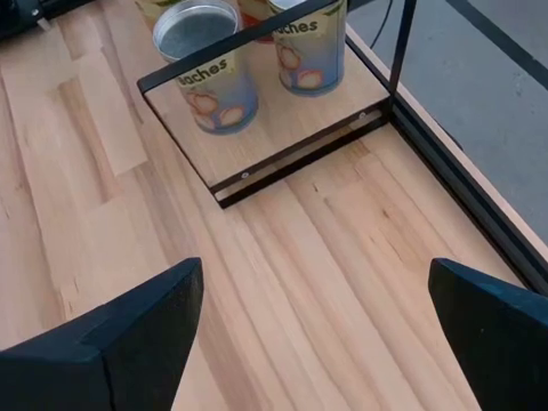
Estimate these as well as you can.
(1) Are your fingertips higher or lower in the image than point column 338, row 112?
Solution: Lower.
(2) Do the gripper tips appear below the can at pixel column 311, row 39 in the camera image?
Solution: Yes.
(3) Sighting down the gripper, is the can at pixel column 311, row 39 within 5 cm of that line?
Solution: no
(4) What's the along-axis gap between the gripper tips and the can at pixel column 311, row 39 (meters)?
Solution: Roughly 0.242 m.
